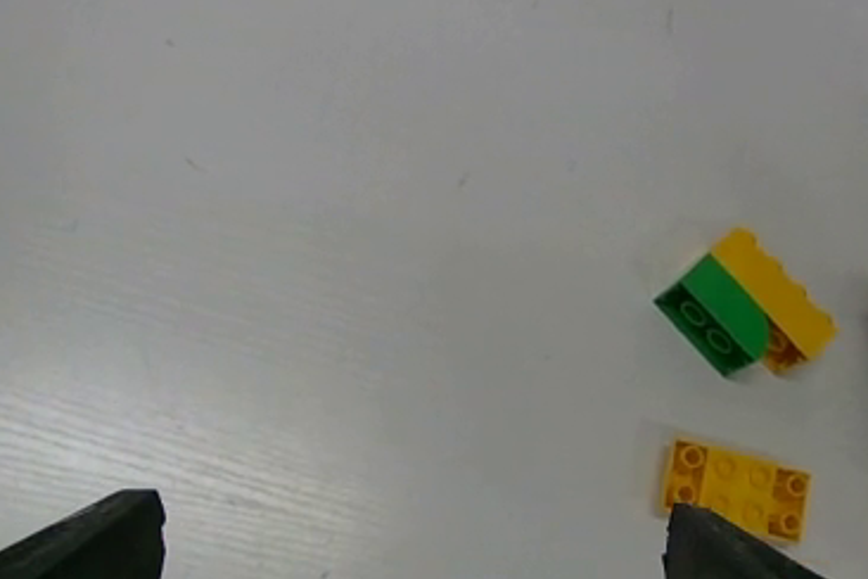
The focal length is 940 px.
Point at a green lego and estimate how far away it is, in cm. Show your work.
Position in the image: (707, 302)
Opposite edges: (682, 278), (758, 360)
Span in pixels = √((758 - 682)² + (360 - 278)²) = 112 px
Real span ≈ 4.6 cm
Distance from the camera = focal length · real span / span in pixels = 940 · 4.6 / 112 = 38.6 cm
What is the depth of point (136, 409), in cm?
37.4
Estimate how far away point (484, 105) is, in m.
0.420
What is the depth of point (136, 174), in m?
0.390
